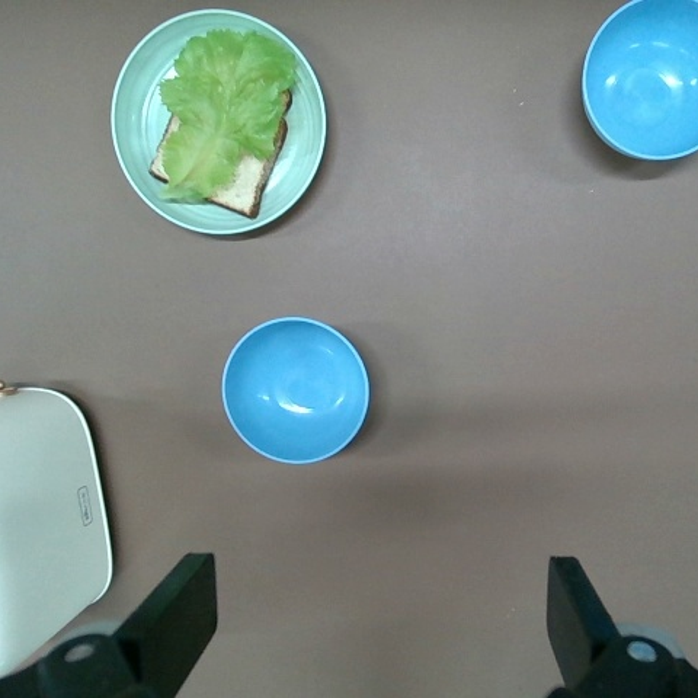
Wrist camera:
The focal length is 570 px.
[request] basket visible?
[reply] No
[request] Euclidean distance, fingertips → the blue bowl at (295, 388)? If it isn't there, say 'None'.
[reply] From the fingertips, the distance to the blue bowl at (295, 388) comes to 16 inches.
